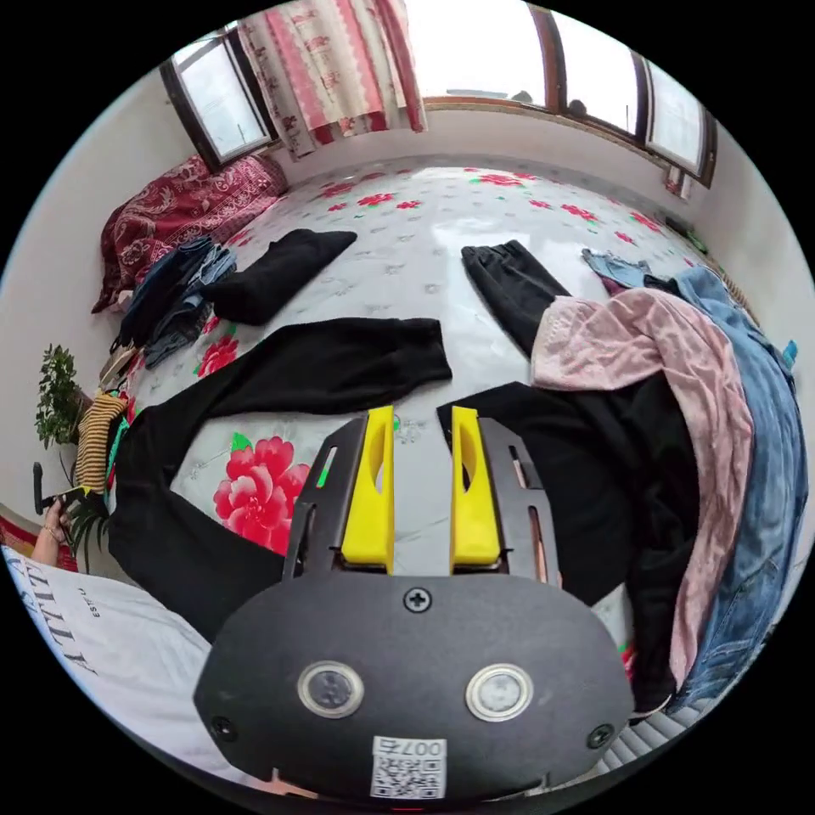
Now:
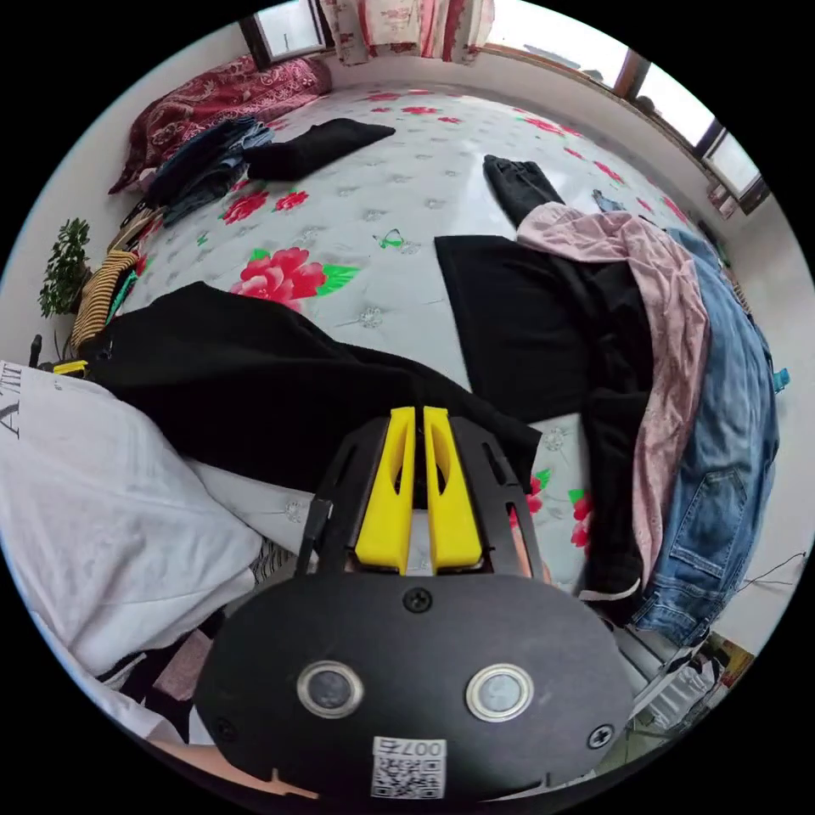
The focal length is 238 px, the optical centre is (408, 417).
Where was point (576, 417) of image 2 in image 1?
[621, 588]
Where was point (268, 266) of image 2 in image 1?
[253, 464]
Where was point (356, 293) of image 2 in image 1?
hidden
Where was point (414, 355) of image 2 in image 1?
hidden
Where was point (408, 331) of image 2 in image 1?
[428, 558]
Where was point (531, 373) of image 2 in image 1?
[573, 568]
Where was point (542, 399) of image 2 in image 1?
[584, 589]
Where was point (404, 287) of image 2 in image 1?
[413, 498]
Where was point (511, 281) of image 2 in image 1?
[538, 453]
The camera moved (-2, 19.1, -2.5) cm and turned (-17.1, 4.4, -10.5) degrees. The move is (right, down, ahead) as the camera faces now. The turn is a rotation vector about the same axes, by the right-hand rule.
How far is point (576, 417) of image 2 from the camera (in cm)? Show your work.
Same point in image 1: (621, 588)
Lens distortion: too large to triangulate
Depth: about 28.2 cm
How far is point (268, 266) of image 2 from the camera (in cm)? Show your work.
Same point in image 1: (253, 464)
Lens distortion: too large to triangulate
Depth: about 32.0 cm
